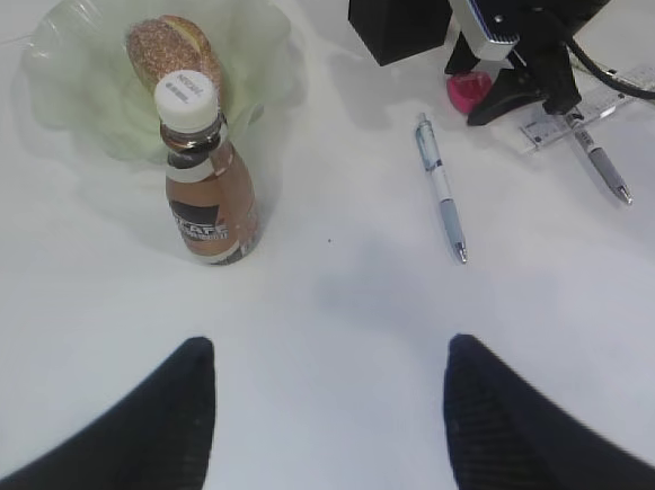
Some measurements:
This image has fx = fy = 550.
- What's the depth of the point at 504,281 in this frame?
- 42.9 centimetres.
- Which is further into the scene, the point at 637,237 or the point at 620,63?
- The point at 620,63.
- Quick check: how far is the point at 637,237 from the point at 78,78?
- 48.2 centimetres.
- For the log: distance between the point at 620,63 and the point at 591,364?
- 31.0 centimetres.
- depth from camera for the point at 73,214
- 44.0 centimetres.
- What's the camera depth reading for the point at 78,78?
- 47.3 centimetres.
